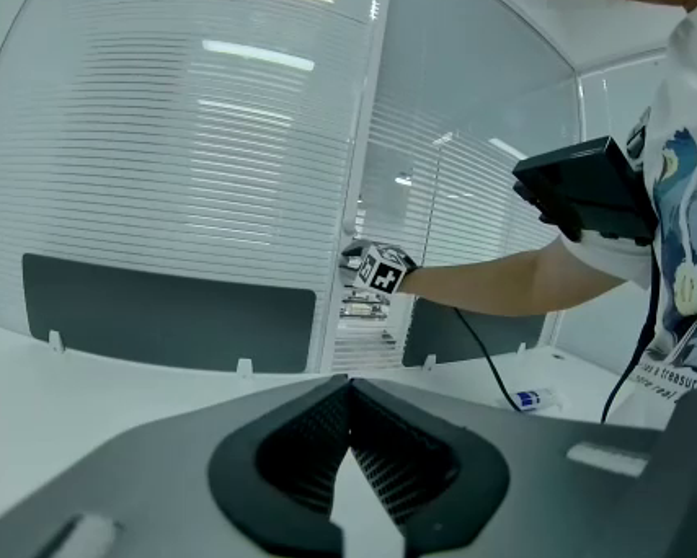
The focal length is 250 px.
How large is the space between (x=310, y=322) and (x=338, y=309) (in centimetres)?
8.7

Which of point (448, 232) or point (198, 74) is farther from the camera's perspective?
point (448, 232)

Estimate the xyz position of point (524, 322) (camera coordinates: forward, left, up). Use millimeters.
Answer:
(956, -778, -203)

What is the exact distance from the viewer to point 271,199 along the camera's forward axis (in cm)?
57.9

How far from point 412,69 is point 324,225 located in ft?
1.93

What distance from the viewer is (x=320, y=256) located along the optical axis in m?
0.65

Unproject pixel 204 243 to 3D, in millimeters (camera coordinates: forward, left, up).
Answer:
(549, 352, 82)

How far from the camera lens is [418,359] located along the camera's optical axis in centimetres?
78.5

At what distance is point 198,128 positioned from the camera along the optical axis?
1.578 feet

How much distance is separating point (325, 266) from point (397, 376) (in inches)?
15.50

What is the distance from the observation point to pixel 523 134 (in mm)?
805

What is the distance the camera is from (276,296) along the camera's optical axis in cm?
58.6

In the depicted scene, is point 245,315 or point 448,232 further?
point 448,232

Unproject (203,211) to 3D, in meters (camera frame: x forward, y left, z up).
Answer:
(0.532, 0.353, 0.161)

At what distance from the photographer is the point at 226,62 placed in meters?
0.46

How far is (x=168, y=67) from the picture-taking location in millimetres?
411

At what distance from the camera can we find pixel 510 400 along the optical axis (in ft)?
1.88

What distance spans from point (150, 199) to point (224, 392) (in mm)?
494

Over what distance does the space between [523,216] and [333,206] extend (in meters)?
0.81

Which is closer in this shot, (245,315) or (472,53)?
(245,315)

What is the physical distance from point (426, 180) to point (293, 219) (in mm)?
423
